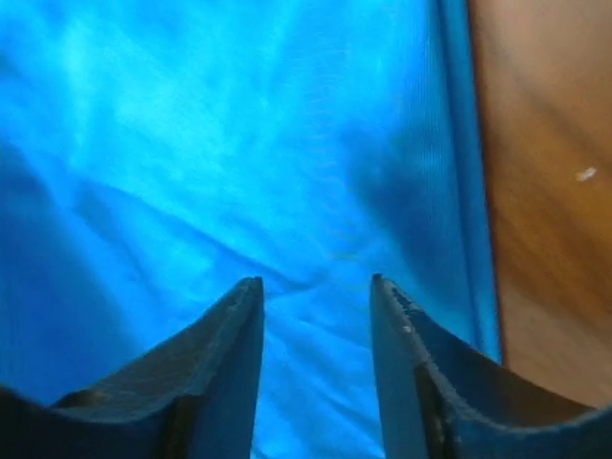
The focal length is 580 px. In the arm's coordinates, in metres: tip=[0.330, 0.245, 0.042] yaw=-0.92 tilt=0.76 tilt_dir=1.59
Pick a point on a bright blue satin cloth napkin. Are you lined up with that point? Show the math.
Bright blue satin cloth napkin: at (228, 69)
Spot straight below the gripper: (380, 242)
Error right in the image ~ -0.059 m
Error up in the image ~ 0.043 m
Image right, in the arm's axes = (cos(yaw), sin(yaw)) = (cos(-0.92), sin(-0.92)) = (0.606, -0.796)
Image up, in the arm's axes = (-sin(yaw), cos(yaw)) = (0.796, 0.606)
Move = error right * image right + error up * image up = -0.059 * (0.606, -0.796) + 0.043 * (0.796, 0.606) = (-0.002, 0.073) m
Target = tip + move = (0.330, 0.245) + (-0.002, 0.073) = (0.328, 0.318) m
Distance to move = sqrt((-0.002)**2 + 0.073**2) = 0.073 m
Lined up (within 0.02 m)? 0.073 >= 0.02, so no
